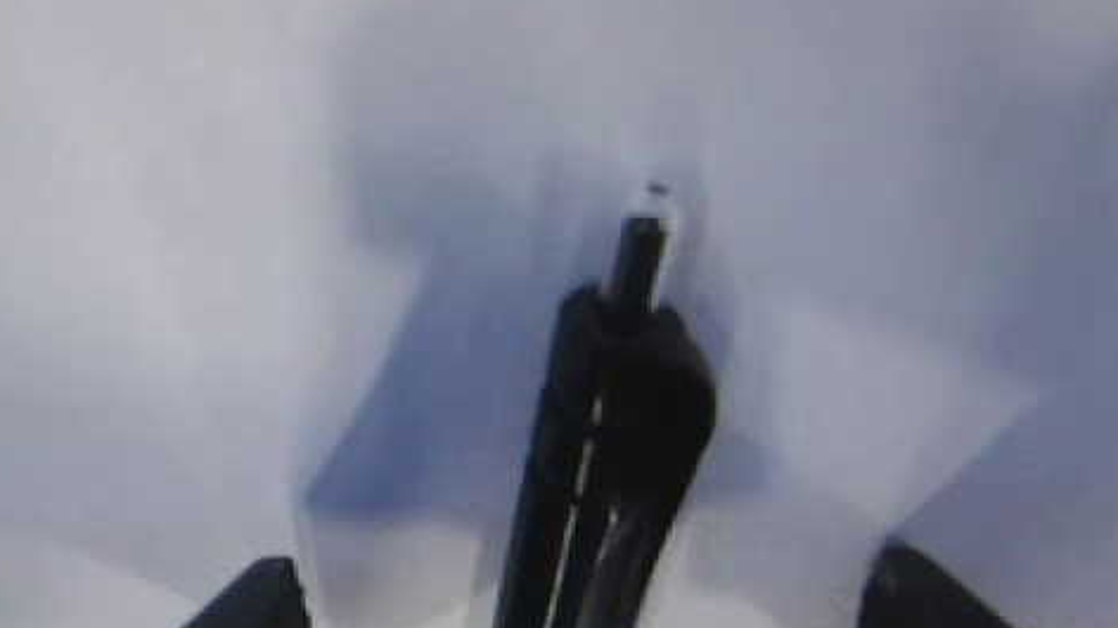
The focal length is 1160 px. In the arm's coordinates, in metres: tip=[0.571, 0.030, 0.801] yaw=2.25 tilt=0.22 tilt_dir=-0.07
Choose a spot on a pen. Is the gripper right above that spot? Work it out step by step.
Pen: at (579, 574)
Going straight down, the gripper lands at: (575, 587)
Offset right in the picture ≈ 0.001 m
Offset up in the picture ≈ 0.007 m
Picture right, in the arm's axes = (cos(yaw), sin(yaw)) = (cos(2.25), sin(2.25)) = (-0.628, 0.778)
Picture up, in the arm's axes = (-sin(yaw), cos(yaw)) = (-0.778, -0.628)
Move = offset right × picture right + offset up × picture up = 0.001 × (-0.628, 0.778) + 0.007 × (-0.778, -0.628) = (-0.006, -0.004) m
Target = tip + move = (0.571, 0.030) + (-0.006, -0.004) = (0.565, 0.026) m
Distance to move = √((-0.006)² + (-0.004)²) = 0.007 m
Lined up (within 0.02 m)? 0.007 < 0.02, so yes
